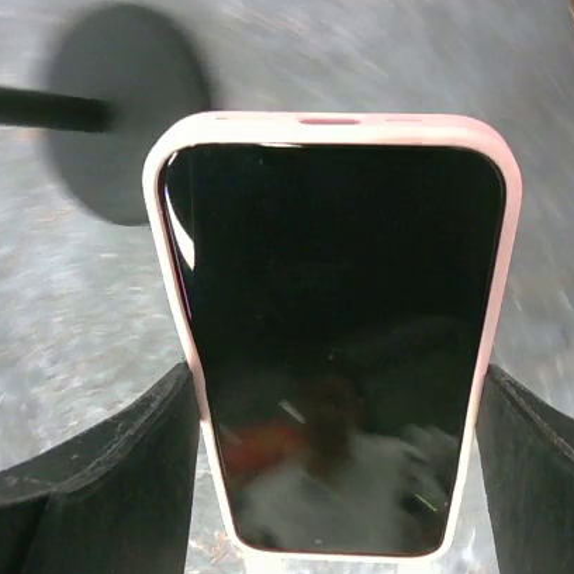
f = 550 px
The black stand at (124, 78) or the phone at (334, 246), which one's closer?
phone

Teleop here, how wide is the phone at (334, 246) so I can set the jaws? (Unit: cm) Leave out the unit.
7.3

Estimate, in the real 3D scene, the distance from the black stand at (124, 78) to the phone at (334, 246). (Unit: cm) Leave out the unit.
22.7

